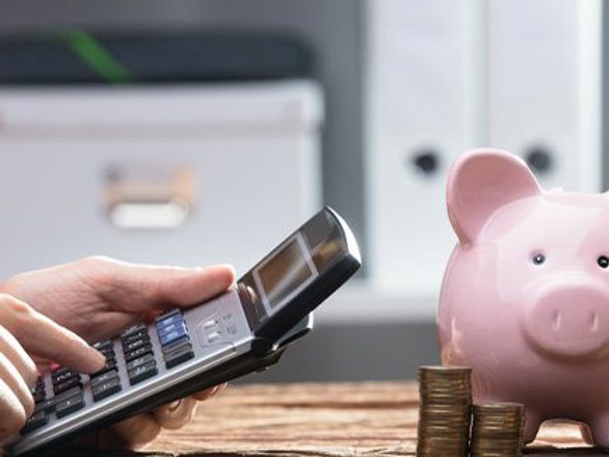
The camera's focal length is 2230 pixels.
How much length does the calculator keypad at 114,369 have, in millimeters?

83 millimeters

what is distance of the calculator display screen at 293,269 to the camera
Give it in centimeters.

95.3 centimeters

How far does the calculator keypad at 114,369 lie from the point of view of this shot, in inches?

37.7 inches

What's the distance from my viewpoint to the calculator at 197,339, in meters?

0.953 meters

